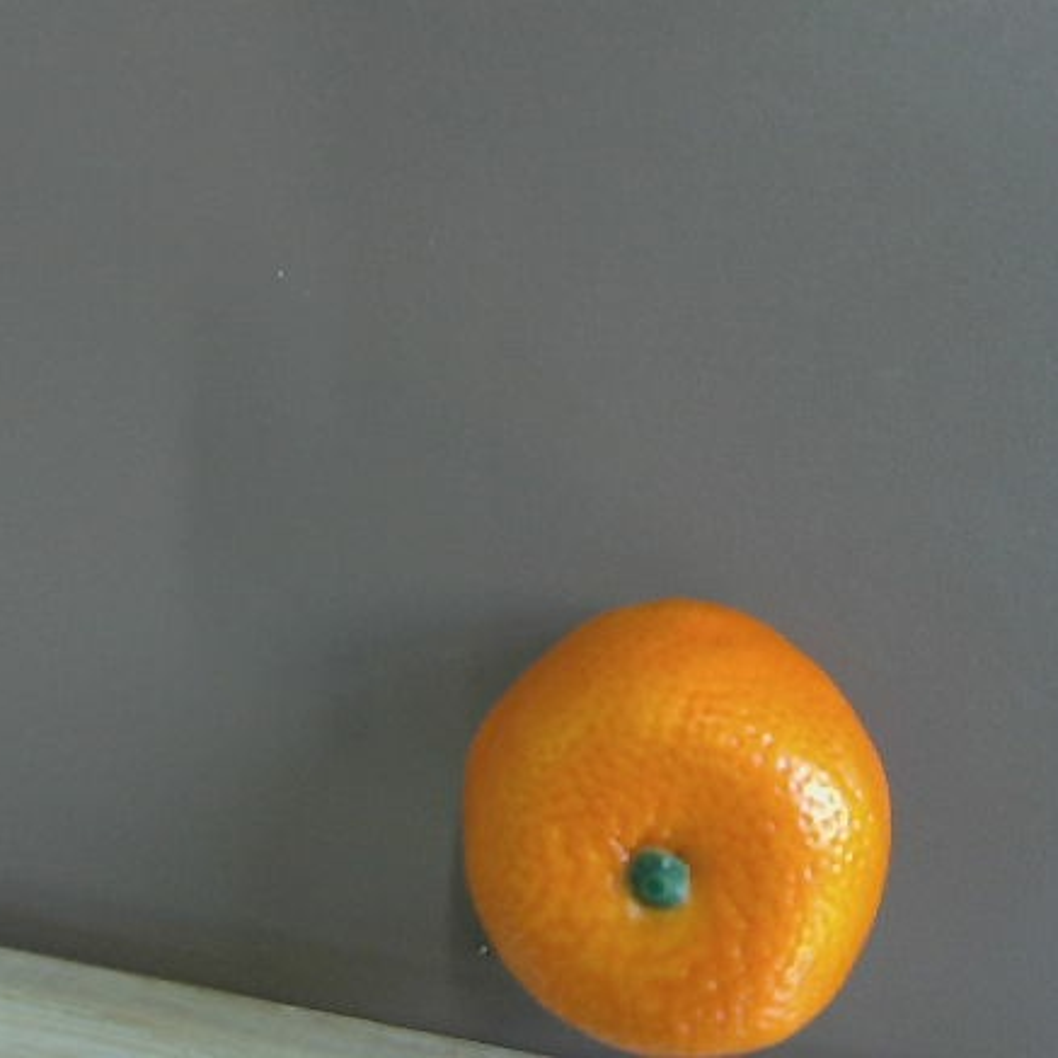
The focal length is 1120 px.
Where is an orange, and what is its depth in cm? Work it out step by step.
Location: (679, 817)
Edges: (466, 828), (889, 828)
Size in pixels = 889 − 466 = 423 px
True size ≈ 6.8 cm
Distance from the camera = focal length × true size / size in pixels = 1120 × 6.8 / 423 = 18.0 cm
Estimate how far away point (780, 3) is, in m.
0.22
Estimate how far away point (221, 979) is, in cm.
23.6
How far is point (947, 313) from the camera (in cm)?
21.4
